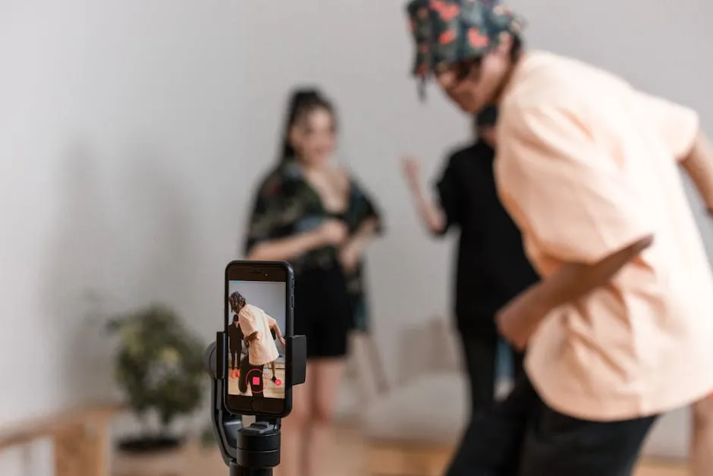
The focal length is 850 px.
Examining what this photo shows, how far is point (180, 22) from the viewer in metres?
3.54

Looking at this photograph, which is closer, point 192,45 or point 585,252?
point 585,252

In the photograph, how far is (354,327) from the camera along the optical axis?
10.1 ft

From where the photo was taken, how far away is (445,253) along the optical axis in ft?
11.8

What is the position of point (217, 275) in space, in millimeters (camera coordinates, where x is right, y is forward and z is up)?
(-629, 3850, -171)

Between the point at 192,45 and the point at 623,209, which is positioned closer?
the point at 623,209

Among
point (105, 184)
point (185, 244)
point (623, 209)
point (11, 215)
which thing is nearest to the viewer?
point (623, 209)

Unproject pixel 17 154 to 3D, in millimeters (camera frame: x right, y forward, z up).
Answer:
(-1033, 2592, 254)

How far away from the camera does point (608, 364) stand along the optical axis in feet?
3.90

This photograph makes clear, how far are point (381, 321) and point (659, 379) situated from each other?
2.54 metres

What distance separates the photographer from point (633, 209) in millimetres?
1147

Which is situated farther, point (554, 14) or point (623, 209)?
point (554, 14)

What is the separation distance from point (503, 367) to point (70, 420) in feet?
4.86

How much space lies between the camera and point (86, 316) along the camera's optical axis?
9.66 feet

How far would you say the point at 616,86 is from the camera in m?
1.25

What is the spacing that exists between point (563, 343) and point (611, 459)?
17 cm

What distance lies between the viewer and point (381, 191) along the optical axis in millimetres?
3678

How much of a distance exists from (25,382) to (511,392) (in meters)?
1.85

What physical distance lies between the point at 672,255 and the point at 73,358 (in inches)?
87.8

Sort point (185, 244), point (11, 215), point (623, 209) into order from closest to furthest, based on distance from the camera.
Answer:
point (623, 209), point (11, 215), point (185, 244)

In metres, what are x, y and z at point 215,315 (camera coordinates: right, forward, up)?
(-0.63, 3.84, -0.35)

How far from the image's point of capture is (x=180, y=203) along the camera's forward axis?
11.7 ft

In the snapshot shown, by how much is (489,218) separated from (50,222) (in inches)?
55.9
